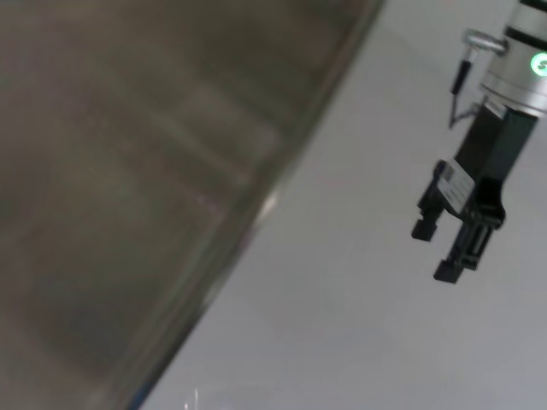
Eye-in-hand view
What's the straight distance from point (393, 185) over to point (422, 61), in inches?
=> 6.7 inches
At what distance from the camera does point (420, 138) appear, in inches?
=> 24.6 inches
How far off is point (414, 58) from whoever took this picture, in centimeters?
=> 65.2 centimeters
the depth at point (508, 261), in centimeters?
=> 59.4 centimeters
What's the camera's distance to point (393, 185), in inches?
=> 23.8 inches
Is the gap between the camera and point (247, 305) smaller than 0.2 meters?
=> Nope
